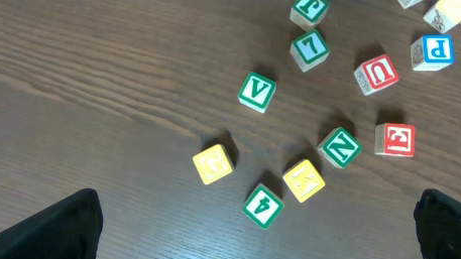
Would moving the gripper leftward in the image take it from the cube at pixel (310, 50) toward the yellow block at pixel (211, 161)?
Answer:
Yes
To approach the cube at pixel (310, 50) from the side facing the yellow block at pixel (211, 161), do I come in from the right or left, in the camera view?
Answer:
Left
